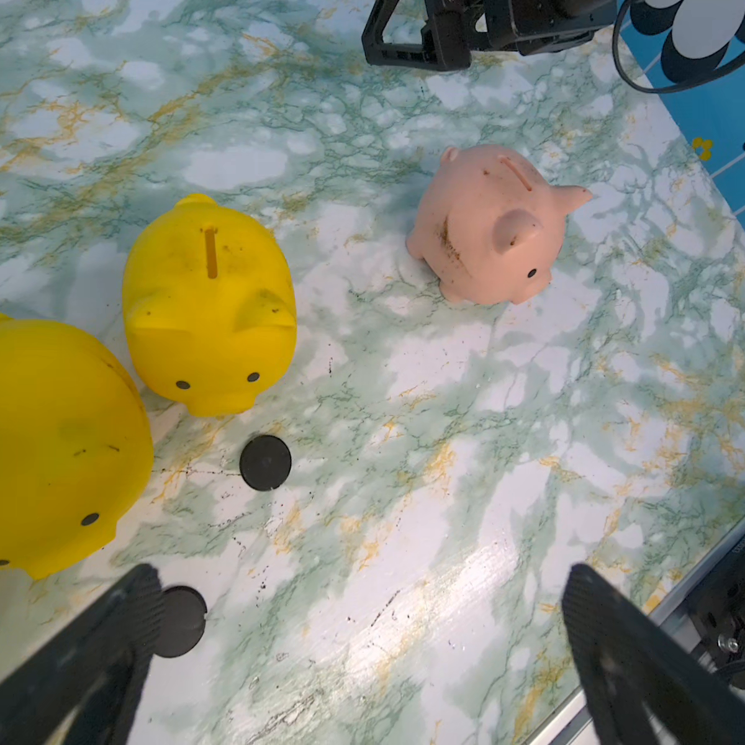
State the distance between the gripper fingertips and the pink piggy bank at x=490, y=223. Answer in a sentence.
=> It's 9.9 inches.
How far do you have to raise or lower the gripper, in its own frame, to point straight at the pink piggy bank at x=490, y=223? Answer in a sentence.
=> Shift 1.2 inches up.
